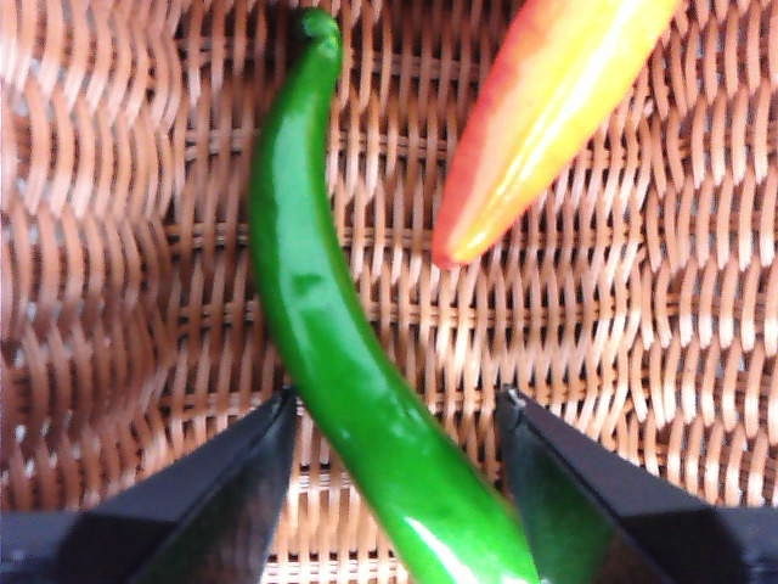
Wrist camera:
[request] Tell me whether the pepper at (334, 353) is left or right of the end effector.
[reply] left
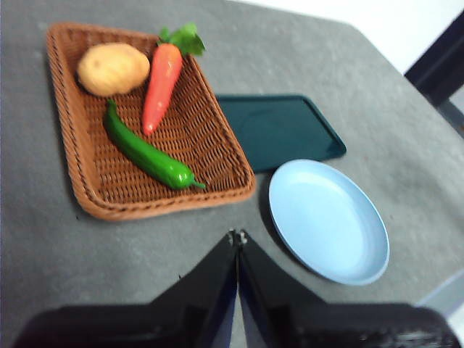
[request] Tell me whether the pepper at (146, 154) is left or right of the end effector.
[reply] left
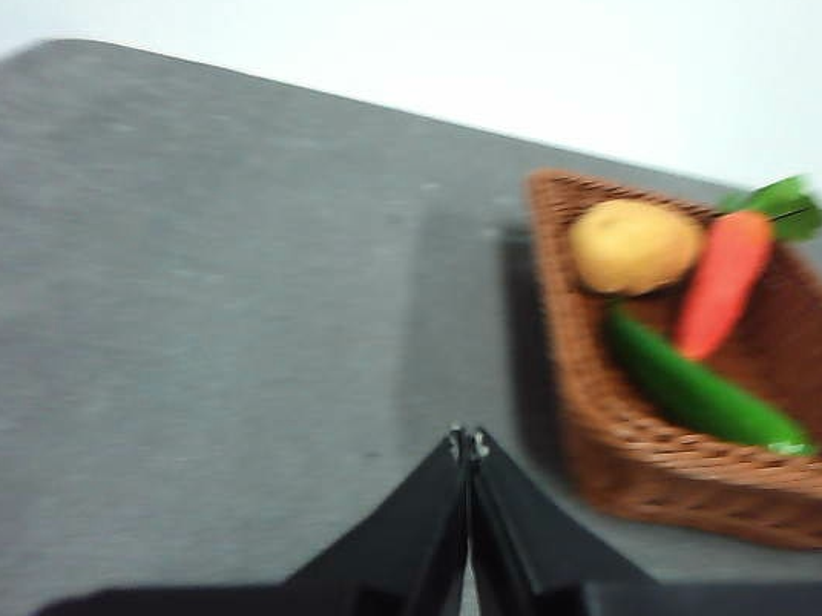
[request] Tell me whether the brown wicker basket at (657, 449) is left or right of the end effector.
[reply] right
